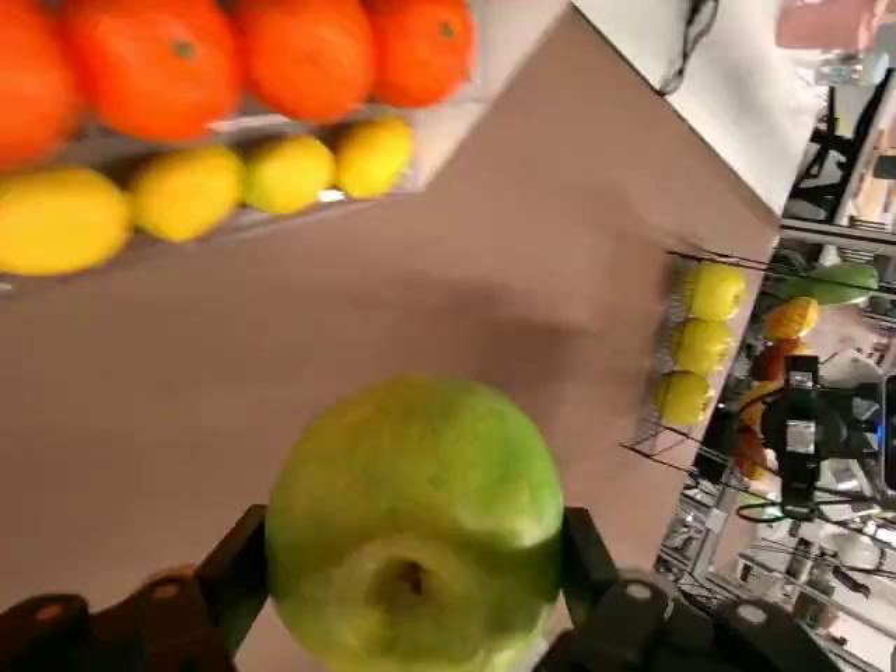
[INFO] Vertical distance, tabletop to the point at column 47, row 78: 15.8 cm
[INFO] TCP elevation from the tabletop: 32.7 cm
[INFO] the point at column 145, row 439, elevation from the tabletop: 0.0 cm
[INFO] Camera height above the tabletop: 42.2 cm
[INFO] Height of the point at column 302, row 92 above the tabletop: 15.6 cm
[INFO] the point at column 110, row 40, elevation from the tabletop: 14.9 cm
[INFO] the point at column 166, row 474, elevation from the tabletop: 0.0 cm
